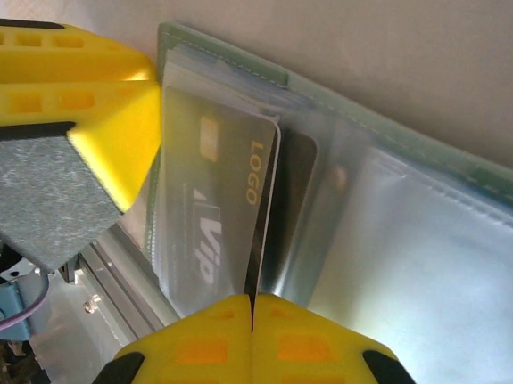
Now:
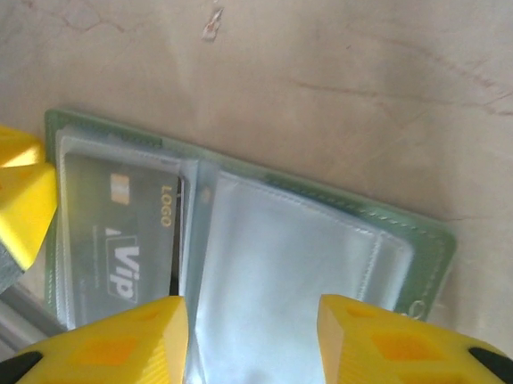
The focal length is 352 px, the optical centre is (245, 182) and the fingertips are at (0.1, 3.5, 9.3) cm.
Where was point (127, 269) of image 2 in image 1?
[209, 248]
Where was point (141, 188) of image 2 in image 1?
[230, 143]
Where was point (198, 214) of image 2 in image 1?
[321, 201]
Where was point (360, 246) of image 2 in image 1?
out of view
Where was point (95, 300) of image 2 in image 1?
[183, 274]
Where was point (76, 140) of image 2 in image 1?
[176, 67]
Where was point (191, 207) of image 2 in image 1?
[312, 189]
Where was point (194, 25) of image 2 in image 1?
out of view
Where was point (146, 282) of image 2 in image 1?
[225, 271]
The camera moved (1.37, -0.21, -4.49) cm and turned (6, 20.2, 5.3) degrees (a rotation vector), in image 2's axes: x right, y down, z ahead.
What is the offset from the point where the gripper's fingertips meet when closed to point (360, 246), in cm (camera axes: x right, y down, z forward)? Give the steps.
Match in image 1: out of view, so can't triangulate
Depth by eye: about 10.1 cm
Right of the camera = (x - centre x) * depth / focal length = (360 - 245) * 10.1 / 352 = 3.3 cm
Down from the camera = (y - centre y) * depth / focal length = (246 - 182) * 10.1 / 352 = 1.8 cm
Offset = (right, down, depth) - fingertips = (3.3, 1.8, 10.1) - (0.1, 3.5, 9.3) = (3.2, -1.7, 0.8) cm
Would closing now pinch that exact spot? maybe
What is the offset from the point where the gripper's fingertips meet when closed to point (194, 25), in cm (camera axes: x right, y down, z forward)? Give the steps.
Match in image 1: out of view, so can't triangulate
Depth by eye: about 11.7 cm
Right of the camera = (x - centre x) * depth / focal length = (194 - 245) * 11.7 / 352 = -1.7 cm
Down from the camera = (y - centre y) * depth / focal length = (25 - 182) * 11.7 / 352 = -5.2 cm
Offset = (right, down, depth) - fingertips = (-1.7, -5.2, 11.7) - (0.1, 3.5, 9.3) = (-1.8, -8.7, 2.4) cm
Would closing now pinch that exact spot? no
